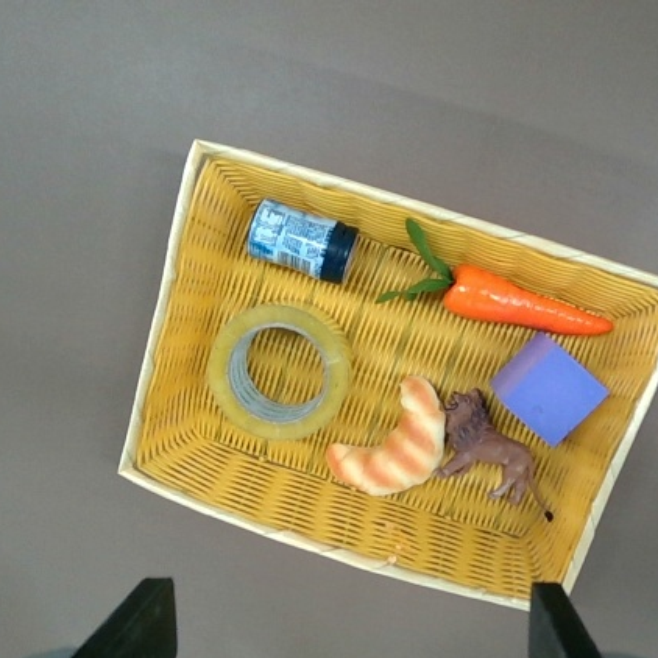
Suppose the purple block at [541, 385] gets packed so it sits right over the tape. In the photo, does the purple block at [541, 385] move left or right?
[a] left
[b] right
[a] left
Suppose the croissant is pushed on its left side, camera view. Does it slide toward the purple block at [541, 385]?
[a] no
[b] yes
[b] yes
Would nudging the croissant leftward in the camera's view give it more room from the tape?
[a] no
[b] yes
[a] no
If a gradient fades the image to black at its bottom edge, which of the croissant or the toy carrot would be dimmed more?
[a] the toy carrot
[b] the croissant
[b] the croissant
